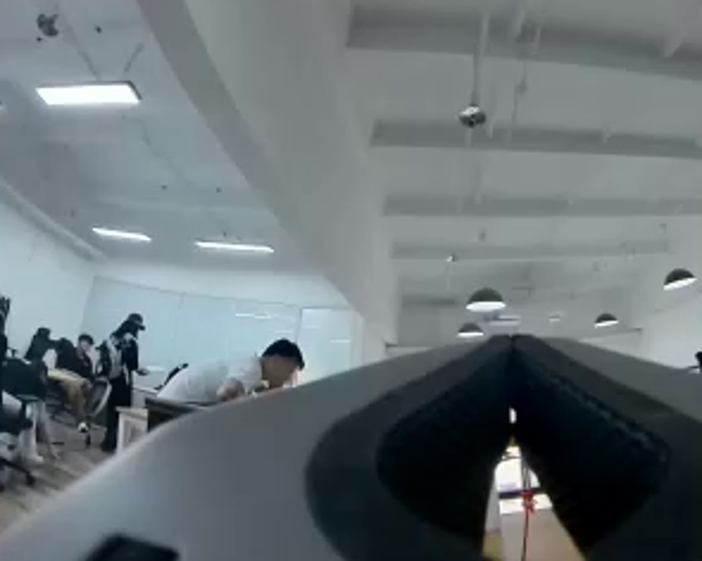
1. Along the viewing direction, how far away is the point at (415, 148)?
384.1 cm
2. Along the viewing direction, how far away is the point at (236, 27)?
131.8 cm
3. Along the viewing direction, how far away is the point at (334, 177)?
312.0 cm
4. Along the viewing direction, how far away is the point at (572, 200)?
452.6 cm
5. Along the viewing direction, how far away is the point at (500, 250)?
567.3 cm
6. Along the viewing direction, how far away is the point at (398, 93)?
320.0 cm
